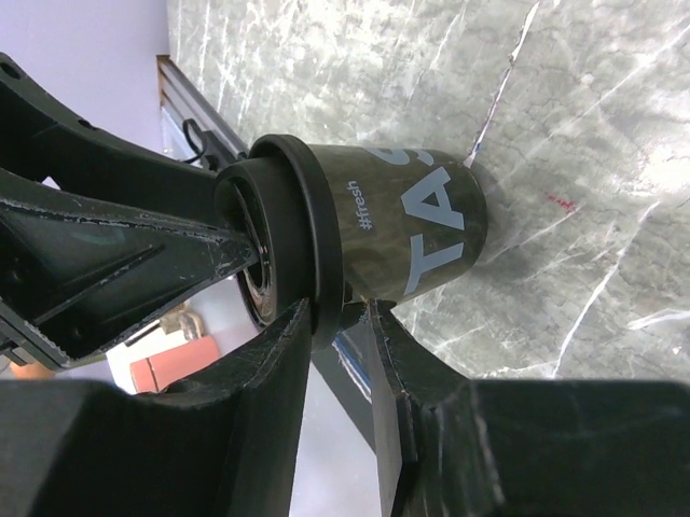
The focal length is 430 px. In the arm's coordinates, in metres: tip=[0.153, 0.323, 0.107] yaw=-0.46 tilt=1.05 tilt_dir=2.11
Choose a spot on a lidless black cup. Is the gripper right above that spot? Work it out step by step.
Lidless black cup: pixel (391, 221)
Where the gripper would land: (343, 307)
Offset right in the picture ≈ -0.006 m, ignoring height (the point only appears right of the landing spot because of the viewpoint)
Offset up in the picture ≈ 0.026 m
Picture right, in the arm's axes = (cos(yaw), sin(yaw)) = (cos(-0.46), sin(-0.46)) = (0.896, -0.444)
Picture up, in the arm's axes = (-sin(yaw), cos(yaw)) = (0.444, 0.896)
Move = offset right * picture right + offset up * picture up = -0.006 * (0.896, -0.444) + 0.026 * (0.444, 0.896) = (0.006, 0.026) m
Target = tip + move = (0.153, 0.323) + (0.006, 0.026) = (0.159, 0.349) m
Length of the move = sqrt(0.006^2 + 0.026^2) = 0.027 m
Lined up (within 0.02 m)? 0.027 >= 0.02, so no
